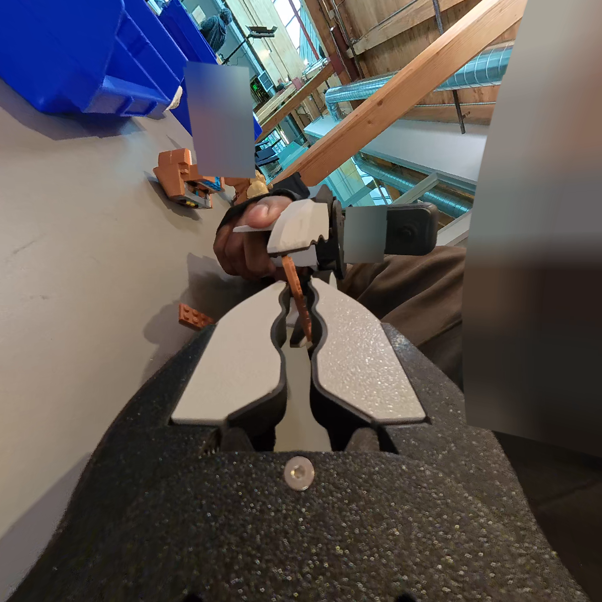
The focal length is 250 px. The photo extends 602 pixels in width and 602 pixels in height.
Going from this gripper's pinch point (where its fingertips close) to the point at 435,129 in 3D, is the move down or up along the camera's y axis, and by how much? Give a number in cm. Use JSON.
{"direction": "up", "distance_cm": 244.0}

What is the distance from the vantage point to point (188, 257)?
0.252 meters

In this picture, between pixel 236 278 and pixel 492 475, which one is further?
pixel 236 278

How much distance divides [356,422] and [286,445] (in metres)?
0.171

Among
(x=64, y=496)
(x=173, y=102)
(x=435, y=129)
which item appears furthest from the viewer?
(x=435, y=129)

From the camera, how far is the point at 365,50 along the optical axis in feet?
15.251

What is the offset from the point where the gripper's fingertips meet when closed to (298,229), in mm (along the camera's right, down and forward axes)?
(-1, -29, -7)

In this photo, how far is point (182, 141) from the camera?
47.0 centimetres

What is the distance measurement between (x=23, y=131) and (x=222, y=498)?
0.257 metres

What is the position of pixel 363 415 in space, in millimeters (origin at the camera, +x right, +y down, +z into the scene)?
(16, 29, 64)

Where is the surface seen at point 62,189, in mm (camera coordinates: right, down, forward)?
(-158, -74, 167)

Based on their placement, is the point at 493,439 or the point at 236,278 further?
the point at 236,278

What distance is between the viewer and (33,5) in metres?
0.157

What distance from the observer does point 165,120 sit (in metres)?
0.463

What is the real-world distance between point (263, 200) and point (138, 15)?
0.336 metres

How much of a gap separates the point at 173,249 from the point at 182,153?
0.364 ft

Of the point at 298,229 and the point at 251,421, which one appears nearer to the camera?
the point at 251,421

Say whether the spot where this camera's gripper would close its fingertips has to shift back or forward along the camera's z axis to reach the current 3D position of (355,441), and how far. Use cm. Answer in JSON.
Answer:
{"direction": "back", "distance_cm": 8.6}

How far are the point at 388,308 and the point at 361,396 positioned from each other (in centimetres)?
31.9

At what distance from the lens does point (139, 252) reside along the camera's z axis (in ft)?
0.637

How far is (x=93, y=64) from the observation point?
6.88 inches

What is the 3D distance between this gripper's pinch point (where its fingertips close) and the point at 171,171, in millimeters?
227

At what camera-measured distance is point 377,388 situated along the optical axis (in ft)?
0.233

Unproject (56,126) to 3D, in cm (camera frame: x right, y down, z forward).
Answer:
(-19.2, -13.7, 19.8)

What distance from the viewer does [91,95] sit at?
0.185 m

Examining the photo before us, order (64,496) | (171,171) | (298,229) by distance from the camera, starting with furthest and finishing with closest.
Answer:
(171,171)
(298,229)
(64,496)
